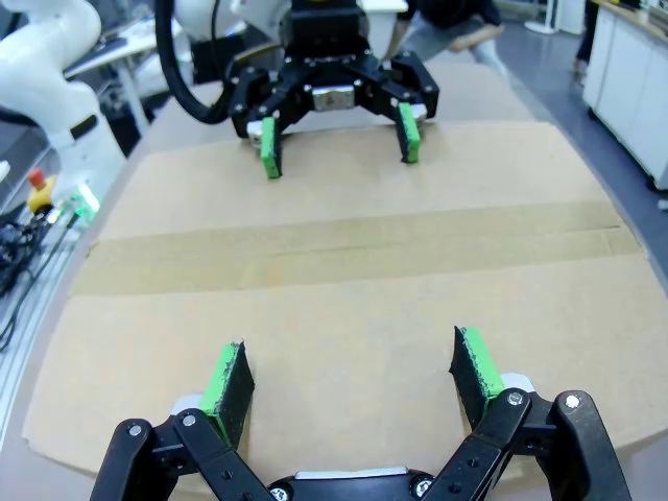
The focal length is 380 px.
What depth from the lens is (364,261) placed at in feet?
0.60

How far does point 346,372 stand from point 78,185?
2.007 feet

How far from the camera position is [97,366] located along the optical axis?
0.15 metres

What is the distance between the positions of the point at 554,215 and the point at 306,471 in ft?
0.60

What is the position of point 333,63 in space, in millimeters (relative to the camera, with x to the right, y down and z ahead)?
(-1, -149, 264)

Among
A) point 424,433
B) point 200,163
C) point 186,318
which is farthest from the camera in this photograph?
point 200,163

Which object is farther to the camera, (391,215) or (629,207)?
(629,207)

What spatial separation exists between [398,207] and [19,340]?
2.008ft

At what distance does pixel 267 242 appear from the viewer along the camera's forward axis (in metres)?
0.20

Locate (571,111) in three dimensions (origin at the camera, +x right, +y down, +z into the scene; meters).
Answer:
(1.583, -0.984, 2.064)

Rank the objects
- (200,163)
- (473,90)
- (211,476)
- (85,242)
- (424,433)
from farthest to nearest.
(473,90) → (85,242) → (200,163) → (424,433) → (211,476)

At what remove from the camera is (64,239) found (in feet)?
1.80

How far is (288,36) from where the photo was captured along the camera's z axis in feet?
0.85

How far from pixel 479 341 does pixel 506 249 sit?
74 mm

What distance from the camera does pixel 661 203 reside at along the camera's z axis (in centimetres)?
138.4

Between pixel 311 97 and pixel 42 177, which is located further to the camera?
pixel 42 177

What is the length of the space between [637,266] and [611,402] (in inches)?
3.38

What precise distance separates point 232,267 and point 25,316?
21.61 inches

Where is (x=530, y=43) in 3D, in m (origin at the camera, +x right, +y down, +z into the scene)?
(1.925, -2.112, 2.963)

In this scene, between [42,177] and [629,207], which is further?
[629,207]

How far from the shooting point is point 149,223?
0.22m

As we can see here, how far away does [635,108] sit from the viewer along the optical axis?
153.1 cm

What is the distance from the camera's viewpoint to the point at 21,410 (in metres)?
0.24
